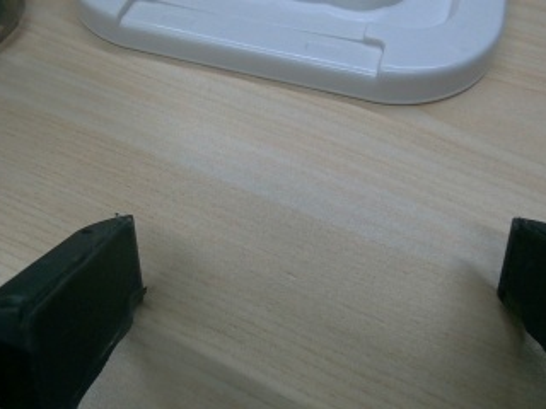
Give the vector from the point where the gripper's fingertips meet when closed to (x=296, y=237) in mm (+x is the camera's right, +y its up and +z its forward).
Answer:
(-6, -3, -8)

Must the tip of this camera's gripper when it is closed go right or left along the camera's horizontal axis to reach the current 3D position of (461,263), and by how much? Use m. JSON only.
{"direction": "right", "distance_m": 0.038}

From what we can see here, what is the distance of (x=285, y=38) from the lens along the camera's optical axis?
0.126 meters

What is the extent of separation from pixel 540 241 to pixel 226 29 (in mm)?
113

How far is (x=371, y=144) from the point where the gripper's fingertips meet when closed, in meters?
0.032

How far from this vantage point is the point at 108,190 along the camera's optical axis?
0.113 metres

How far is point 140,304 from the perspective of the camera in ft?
0.317

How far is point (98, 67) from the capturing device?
13.7 cm

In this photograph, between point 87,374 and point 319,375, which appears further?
point 319,375

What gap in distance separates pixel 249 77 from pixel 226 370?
0.095 metres

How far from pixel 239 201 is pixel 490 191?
75mm

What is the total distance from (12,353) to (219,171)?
7.2 cm

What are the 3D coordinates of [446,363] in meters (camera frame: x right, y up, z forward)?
(0.042, -0.038, 0.087)

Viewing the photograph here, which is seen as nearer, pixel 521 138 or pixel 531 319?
pixel 531 319

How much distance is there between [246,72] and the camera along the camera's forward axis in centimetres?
13.2

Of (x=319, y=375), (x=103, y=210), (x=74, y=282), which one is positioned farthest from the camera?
(x=103, y=210)

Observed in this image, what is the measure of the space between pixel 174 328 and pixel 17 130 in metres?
0.088

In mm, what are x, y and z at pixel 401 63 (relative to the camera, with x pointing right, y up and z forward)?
(41, 45, 116)

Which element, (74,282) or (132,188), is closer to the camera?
(74,282)

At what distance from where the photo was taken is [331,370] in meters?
0.088

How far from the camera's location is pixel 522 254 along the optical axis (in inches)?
3.00

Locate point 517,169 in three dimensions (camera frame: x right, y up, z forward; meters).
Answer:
(0.076, 0.011, 0.111)

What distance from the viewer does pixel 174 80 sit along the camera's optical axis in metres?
0.133

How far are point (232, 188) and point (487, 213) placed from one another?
0.245 ft

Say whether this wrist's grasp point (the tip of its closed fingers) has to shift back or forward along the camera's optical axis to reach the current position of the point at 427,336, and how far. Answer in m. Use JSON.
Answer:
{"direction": "back", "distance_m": 0.022}

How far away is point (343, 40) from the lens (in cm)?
12.4

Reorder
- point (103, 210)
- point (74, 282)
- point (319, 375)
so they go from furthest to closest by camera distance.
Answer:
point (103, 210) → point (319, 375) → point (74, 282)
